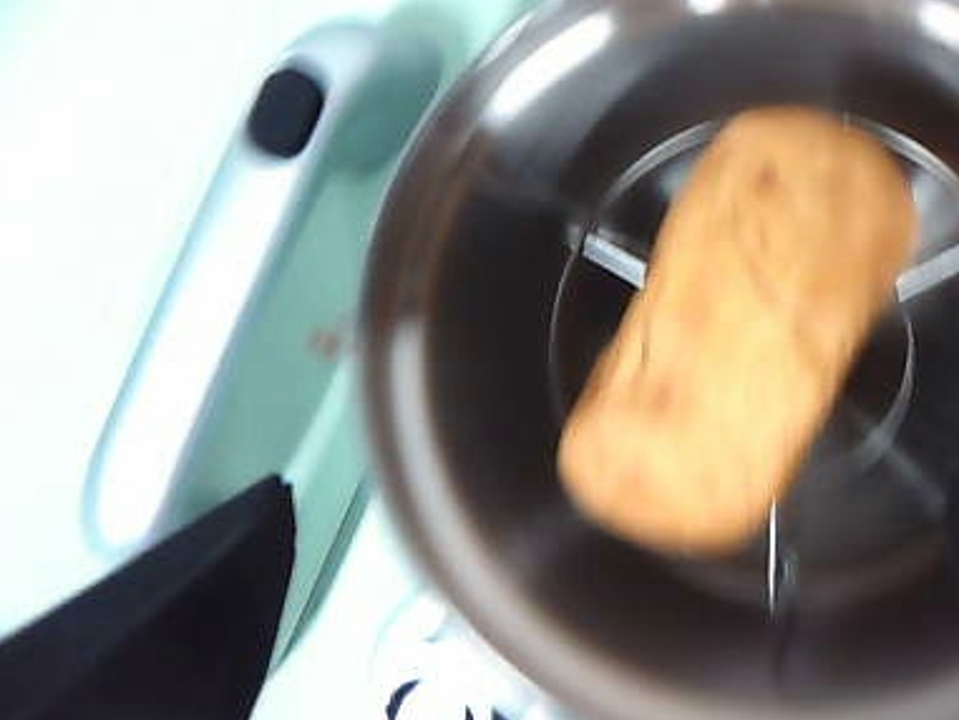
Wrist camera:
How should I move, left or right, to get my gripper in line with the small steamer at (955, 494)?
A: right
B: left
A: right
